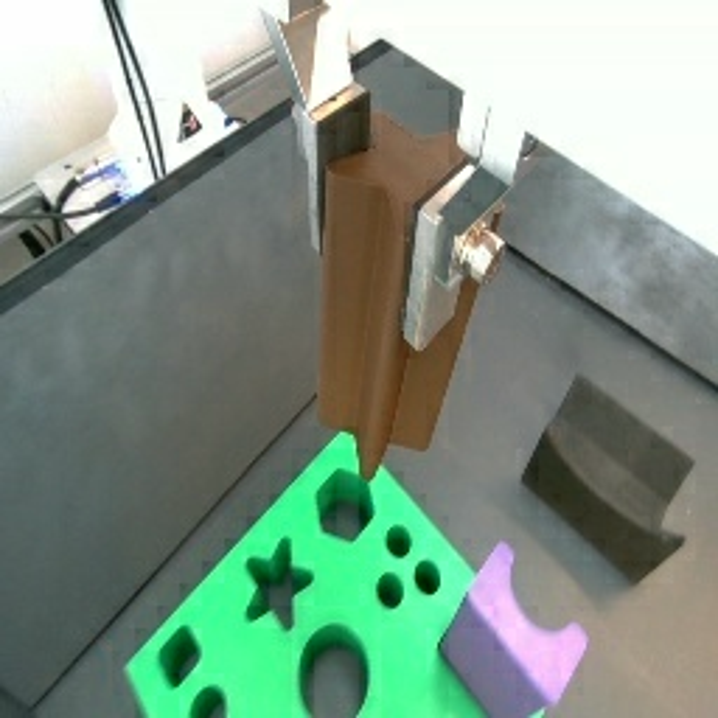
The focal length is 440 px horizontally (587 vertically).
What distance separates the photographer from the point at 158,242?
0.41 meters

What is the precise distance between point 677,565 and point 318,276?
0.41 m

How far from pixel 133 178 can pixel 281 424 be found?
0.33 metres

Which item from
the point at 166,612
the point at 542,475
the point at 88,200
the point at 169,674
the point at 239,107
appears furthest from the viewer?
the point at 239,107

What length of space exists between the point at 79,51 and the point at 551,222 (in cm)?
78.8

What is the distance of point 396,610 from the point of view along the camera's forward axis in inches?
13.54

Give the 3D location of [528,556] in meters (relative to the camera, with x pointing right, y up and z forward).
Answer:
(0.168, -0.138, 0.413)

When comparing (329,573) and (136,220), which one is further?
(136,220)

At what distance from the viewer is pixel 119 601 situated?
38.8cm

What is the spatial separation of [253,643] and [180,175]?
0.32 m

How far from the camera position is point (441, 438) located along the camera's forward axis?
474 mm

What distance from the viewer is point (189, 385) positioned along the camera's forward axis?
1.377 ft

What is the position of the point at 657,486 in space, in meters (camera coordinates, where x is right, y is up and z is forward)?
(0.306, -0.093, 0.432)

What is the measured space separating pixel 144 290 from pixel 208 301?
58 millimetres

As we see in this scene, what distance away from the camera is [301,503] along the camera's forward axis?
1.269 ft

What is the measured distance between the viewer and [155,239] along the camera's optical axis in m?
0.40

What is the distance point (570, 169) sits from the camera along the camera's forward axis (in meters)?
0.57

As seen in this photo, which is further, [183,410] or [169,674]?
[183,410]

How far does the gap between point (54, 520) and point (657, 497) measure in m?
0.56

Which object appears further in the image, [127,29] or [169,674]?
[127,29]

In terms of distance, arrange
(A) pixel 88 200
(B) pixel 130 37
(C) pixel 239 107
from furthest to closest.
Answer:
(C) pixel 239 107, (A) pixel 88 200, (B) pixel 130 37

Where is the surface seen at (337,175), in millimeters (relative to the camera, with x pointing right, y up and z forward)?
(-4, 42, 133)

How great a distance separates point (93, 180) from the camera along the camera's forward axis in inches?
24.96
